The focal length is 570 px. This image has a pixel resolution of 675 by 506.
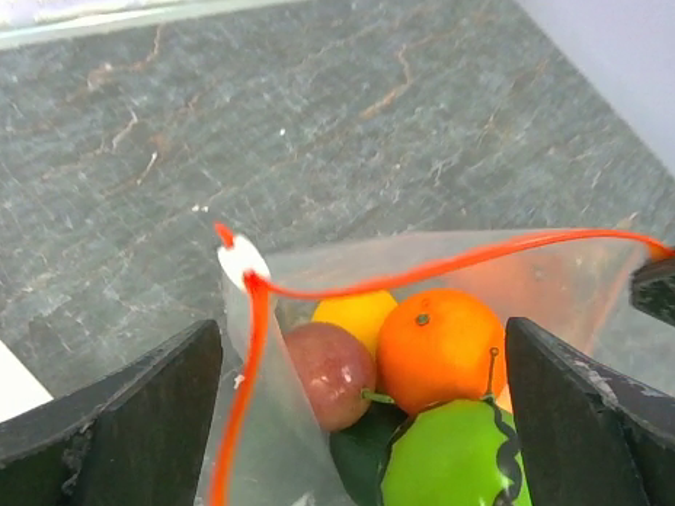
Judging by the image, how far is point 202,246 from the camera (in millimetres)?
434

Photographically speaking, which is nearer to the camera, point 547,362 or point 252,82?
point 547,362

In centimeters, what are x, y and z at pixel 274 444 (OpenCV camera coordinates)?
(-4.1, 12.3, 36.7)

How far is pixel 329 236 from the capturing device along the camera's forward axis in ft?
1.512

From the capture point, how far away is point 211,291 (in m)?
0.417

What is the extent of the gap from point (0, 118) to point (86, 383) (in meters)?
0.233

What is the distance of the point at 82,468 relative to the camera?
0.256 ft

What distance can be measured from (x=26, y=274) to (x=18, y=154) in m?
0.105

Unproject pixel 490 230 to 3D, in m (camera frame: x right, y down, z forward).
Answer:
(0.136, -0.020, 0.496)

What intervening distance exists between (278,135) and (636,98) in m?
0.418

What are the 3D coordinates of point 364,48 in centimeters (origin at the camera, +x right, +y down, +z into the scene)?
(2.8, -21.1, 58.6)

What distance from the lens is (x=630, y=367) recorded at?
45.2 centimetres

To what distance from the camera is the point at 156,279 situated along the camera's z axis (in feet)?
1.358

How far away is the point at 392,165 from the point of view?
1.682 ft

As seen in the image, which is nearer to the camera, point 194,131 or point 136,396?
point 136,396

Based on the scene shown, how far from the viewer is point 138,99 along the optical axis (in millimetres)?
494

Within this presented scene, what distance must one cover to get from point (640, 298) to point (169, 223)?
35.3 centimetres

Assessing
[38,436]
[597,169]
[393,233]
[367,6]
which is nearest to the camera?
[38,436]

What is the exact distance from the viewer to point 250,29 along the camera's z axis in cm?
56.6

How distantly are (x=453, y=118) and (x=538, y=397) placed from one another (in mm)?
478

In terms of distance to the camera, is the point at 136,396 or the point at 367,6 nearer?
the point at 136,396

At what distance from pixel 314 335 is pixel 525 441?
0.648 ft

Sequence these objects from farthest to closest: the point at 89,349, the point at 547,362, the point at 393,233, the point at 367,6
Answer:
the point at 367,6 → the point at 393,233 → the point at 89,349 → the point at 547,362
